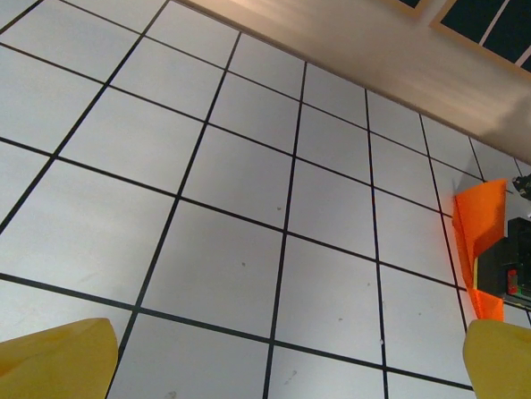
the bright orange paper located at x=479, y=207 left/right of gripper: right
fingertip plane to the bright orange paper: 301 millimeters
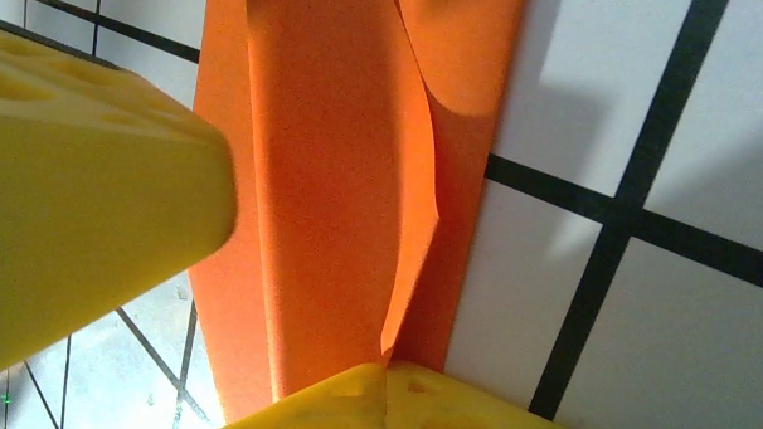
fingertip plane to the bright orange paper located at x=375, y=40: 26 millimeters
